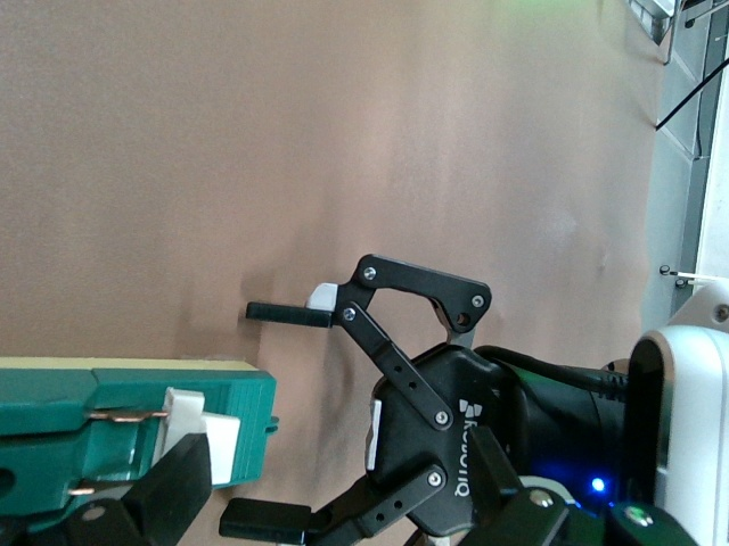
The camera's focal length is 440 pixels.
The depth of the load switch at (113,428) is 13.4 cm.
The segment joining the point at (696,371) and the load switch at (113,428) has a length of 16.5 cm.
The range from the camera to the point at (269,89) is 20.2 cm.
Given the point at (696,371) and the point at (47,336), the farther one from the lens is the point at (47,336).
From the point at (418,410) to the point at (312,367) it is 7.2 cm.
